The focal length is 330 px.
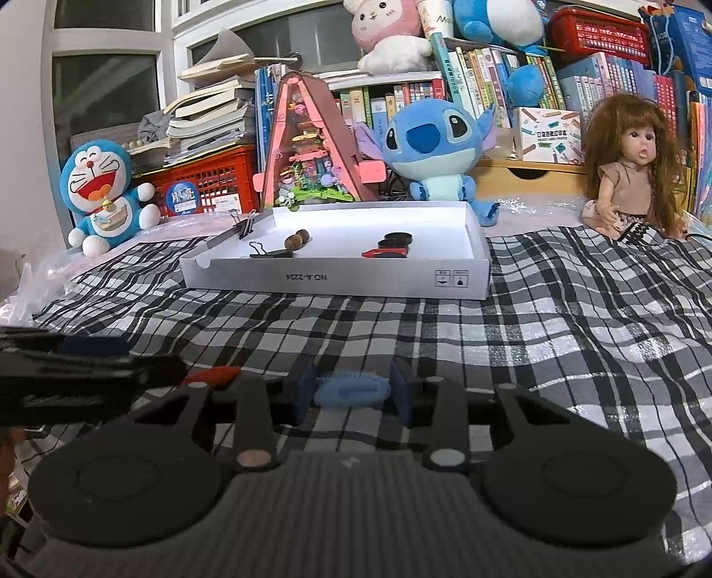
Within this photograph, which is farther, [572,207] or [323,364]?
[572,207]

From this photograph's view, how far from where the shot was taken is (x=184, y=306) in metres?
0.290

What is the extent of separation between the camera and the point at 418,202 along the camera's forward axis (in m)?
0.448

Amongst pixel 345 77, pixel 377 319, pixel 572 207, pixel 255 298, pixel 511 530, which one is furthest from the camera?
pixel 345 77

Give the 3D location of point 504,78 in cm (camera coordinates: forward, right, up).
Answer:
(47.8, 28.1, 37.8)

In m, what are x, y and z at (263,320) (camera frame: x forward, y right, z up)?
(0.258, -0.071, -0.030)

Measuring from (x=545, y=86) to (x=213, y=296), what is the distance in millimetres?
640

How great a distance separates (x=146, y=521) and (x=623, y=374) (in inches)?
8.84

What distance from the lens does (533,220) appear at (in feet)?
1.410

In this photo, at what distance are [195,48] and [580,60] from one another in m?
1.005

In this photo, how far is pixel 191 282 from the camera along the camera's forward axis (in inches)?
12.64

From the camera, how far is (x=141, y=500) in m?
0.038

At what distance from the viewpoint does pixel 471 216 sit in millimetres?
388

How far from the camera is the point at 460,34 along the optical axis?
0.504 metres

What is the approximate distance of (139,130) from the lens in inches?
24.82

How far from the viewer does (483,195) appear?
515 millimetres

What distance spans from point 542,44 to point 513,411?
74.6 cm

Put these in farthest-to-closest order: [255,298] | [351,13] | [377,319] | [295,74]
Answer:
[351,13]
[295,74]
[255,298]
[377,319]

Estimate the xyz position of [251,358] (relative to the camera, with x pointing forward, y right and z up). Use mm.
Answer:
(214, -69, -51)

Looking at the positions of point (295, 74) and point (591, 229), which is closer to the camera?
point (591, 229)

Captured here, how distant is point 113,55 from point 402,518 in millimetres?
1038

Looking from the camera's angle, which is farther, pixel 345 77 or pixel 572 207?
pixel 345 77

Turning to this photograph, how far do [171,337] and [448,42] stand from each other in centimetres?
63.8
